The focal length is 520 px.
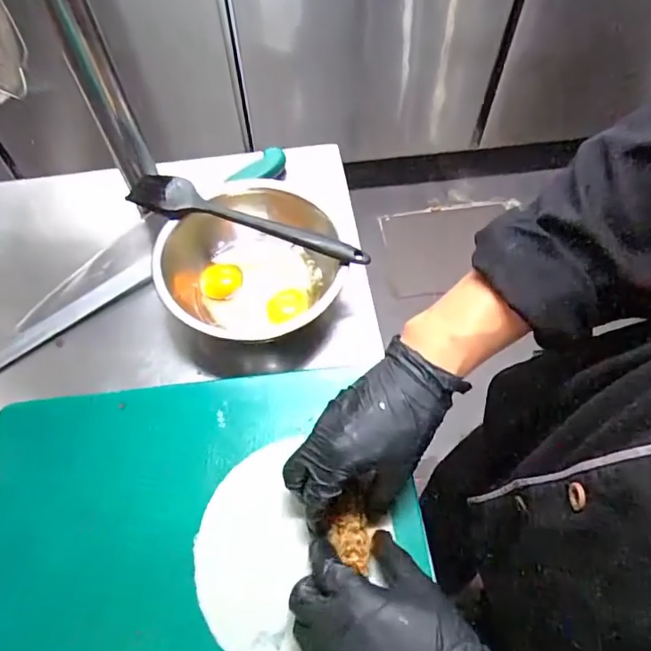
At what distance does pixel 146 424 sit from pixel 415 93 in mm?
1305

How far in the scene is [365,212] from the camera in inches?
69.18

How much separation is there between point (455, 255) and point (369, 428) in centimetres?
158.9

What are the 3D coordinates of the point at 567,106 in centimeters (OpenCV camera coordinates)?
(76.5, -69.2, 164.2)

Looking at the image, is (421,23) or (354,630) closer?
(354,630)

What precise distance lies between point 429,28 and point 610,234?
1.15 m

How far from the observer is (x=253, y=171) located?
61.6 centimetres

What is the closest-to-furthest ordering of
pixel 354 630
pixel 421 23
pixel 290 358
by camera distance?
pixel 354 630 < pixel 290 358 < pixel 421 23

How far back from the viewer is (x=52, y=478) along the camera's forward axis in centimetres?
44.4

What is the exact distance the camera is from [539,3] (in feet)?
4.31

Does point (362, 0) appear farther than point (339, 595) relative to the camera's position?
Yes

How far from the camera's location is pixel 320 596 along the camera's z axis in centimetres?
33.5

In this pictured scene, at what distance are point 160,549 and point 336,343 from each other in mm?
245

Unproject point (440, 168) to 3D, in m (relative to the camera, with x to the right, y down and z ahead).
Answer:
(0.381, -0.516, 1.715)

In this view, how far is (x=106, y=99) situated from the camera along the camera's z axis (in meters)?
0.48

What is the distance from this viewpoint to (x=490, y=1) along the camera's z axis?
126.7cm

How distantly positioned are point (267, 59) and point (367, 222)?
0.59 meters

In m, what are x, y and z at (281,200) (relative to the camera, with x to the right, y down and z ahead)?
(-0.045, -0.128, 0.531)

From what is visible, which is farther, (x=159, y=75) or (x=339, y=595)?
(x=159, y=75)

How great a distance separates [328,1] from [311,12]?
0.186 feet

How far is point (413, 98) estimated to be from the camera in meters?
1.47

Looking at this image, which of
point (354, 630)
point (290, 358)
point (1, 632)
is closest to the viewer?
point (354, 630)

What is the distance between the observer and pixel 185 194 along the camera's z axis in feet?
1.68
